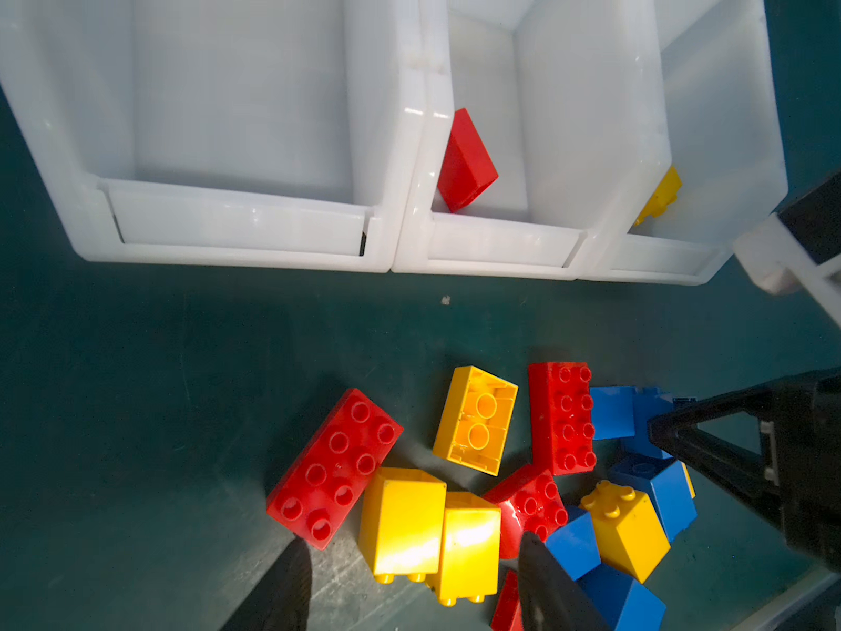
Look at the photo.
If the yellow brick at x=476, y=417 were pushed sideways until it fit snugly against the red lego at x=315, y=496, which way would it travel in the photo, left or right?
=> left
Does nudging the red lego at x=315, y=496 toward the right edge of the picture mean closing in on the yellow brick at x=476, y=417 sideways?
=> yes
